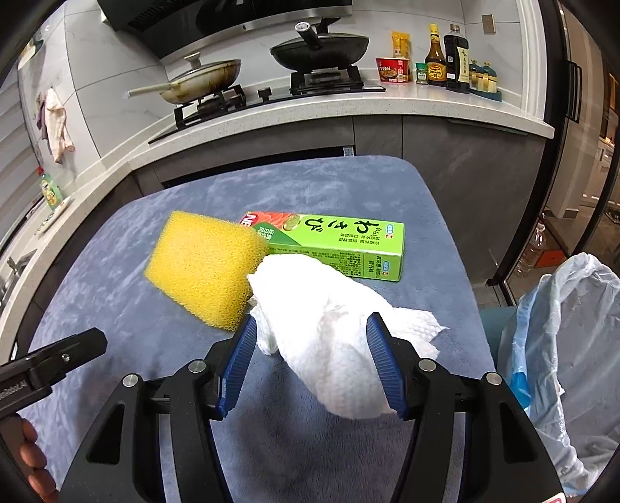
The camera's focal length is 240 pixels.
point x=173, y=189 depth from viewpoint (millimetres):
417
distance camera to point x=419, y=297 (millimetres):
166
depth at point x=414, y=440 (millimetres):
46
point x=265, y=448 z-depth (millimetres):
109
